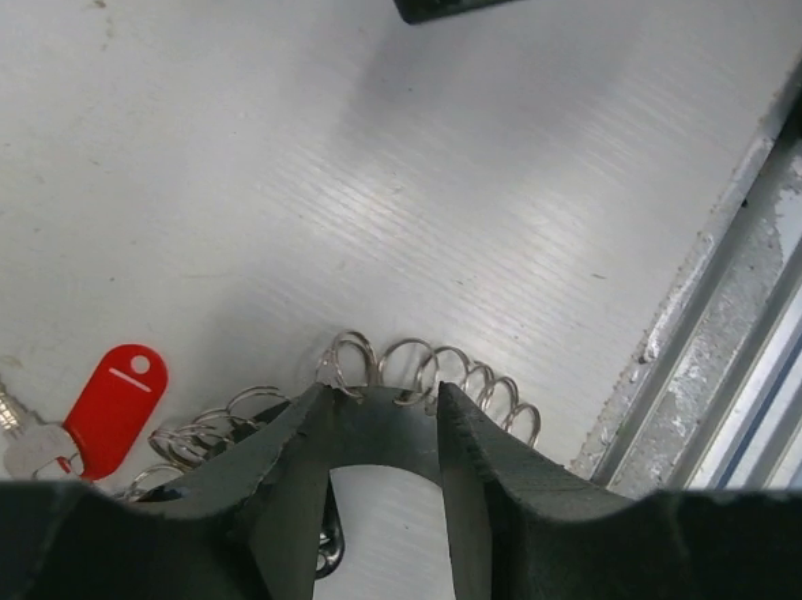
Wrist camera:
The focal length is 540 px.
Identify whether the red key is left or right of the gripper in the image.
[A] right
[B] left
B
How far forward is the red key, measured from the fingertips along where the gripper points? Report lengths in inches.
0.5 inches.
